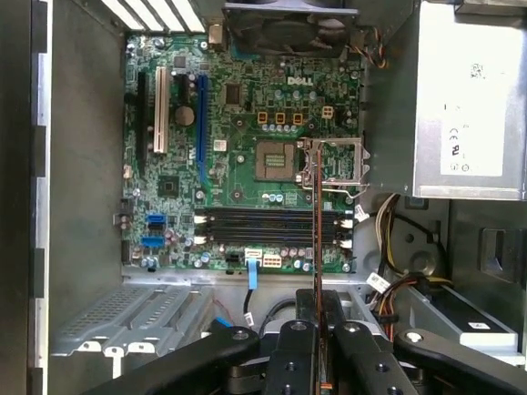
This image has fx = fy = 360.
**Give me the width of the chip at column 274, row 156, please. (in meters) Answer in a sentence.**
The chip at column 274, row 156 has a width of 0.040 meters.

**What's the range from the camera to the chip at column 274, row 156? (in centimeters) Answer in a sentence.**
Along the camera's viewing axis, the chip at column 274, row 156 is 37.6 centimeters out.

